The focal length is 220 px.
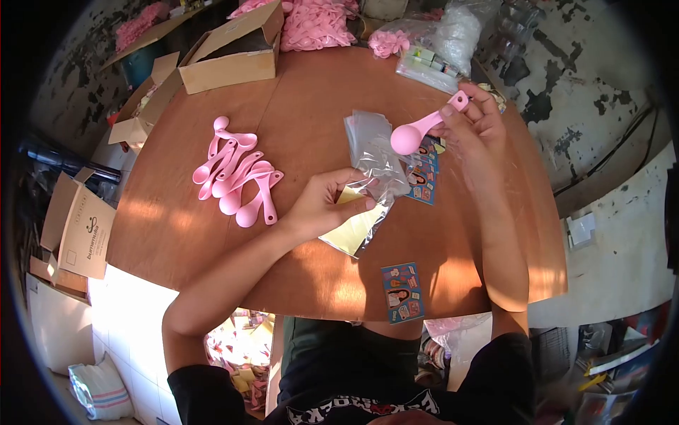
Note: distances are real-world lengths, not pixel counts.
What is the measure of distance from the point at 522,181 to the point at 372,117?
482 mm

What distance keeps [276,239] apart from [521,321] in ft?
1.28

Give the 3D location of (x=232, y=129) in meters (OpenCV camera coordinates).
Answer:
(-0.242, -0.185, 0.383)

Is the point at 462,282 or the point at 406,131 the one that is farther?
the point at 462,282

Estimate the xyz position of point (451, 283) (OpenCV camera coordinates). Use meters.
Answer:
(0.177, 0.112, 0.338)

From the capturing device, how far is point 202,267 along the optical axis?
0.25 m

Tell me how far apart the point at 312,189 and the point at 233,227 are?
0.509 ft

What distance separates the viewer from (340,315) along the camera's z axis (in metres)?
0.30

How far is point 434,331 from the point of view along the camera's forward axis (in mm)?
573

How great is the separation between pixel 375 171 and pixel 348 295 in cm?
17.9

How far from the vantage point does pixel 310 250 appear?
32.4cm

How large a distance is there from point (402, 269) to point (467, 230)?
0.16 metres

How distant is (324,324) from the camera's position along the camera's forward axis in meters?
0.47

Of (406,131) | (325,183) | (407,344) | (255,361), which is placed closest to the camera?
(406,131)

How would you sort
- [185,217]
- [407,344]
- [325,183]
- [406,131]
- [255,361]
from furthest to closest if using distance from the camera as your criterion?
1. [255,361]
2. [407,344]
3. [185,217]
4. [325,183]
5. [406,131]

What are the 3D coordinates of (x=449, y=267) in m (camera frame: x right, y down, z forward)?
(0.176, 0.086, 0.349)

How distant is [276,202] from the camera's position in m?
0.34

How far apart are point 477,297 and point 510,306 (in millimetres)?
83

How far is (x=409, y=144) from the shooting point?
0.24 meters

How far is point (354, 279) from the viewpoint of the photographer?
31.8 centimetres

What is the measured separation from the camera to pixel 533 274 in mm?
387

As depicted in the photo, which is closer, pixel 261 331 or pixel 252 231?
pixel 252 231

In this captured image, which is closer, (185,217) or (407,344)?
(185,217)
